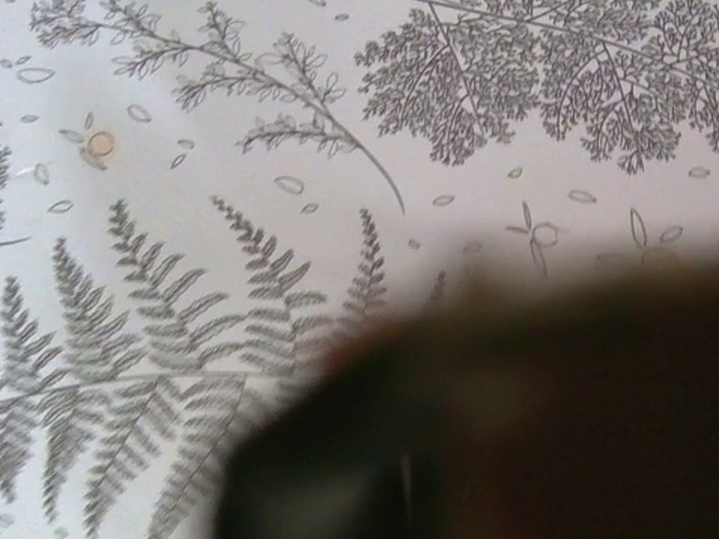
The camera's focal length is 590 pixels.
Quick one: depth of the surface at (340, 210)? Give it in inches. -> 6.6
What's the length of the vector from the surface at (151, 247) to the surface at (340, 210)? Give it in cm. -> 5.5
